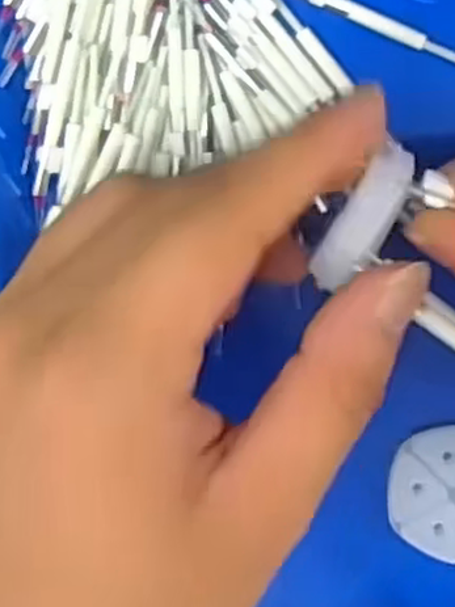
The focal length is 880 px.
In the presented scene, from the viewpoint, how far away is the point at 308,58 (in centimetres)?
26.2

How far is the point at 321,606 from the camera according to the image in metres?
0.281

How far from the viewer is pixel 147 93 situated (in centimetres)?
25.9

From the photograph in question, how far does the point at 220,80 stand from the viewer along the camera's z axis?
0.857ft

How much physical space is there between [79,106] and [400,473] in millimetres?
144

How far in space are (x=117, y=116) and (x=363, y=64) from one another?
76mm

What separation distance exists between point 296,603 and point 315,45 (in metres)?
0.170

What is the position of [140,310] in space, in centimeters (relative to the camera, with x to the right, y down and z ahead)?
(-1.7, 0.1, 17.7)

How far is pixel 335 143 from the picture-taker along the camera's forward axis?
19.2cm

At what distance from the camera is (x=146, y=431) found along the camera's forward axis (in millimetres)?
179

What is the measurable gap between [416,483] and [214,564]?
97mm

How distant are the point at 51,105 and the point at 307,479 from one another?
0.133m

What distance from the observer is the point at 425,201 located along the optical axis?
0.208 metres

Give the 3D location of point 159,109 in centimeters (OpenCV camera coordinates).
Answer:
(-2.1, -5.9, 26.1)

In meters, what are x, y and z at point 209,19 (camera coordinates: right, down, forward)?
(-0.006, -0.086, 0.259)

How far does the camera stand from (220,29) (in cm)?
26.1

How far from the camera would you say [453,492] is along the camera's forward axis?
0.879 ft
